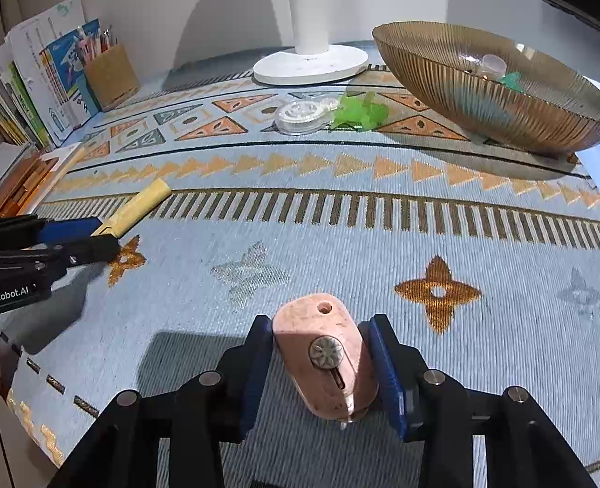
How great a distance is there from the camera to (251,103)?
29.6 centimetres

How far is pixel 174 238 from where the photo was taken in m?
0.181

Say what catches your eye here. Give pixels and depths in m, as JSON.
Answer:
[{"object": "pink box cutter", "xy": [326, 353], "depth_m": 0.108}, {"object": "tabletop", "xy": [408, 254], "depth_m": 0.147}]

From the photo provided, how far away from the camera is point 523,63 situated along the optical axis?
0.232 meters

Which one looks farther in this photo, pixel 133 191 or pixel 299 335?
pixel 133 191

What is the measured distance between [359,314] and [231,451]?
0.288 feet

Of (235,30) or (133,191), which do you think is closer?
(133,191)

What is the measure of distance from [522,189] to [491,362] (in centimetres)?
13.9

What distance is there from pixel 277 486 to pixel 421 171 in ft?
0.672

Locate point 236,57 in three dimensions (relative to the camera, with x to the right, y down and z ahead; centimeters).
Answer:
(-12.0, -33.7, 43.3)

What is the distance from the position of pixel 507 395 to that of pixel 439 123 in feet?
0.784

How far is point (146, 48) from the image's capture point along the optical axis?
0.431m

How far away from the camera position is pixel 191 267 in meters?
0.164

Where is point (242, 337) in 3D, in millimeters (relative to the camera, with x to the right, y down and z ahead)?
(-28, 45, 133)

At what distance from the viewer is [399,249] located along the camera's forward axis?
0.150m

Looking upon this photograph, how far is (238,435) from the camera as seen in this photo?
0.064 m

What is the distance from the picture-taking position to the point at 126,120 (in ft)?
1.193

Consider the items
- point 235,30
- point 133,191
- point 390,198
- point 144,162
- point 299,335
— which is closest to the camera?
point 299,335
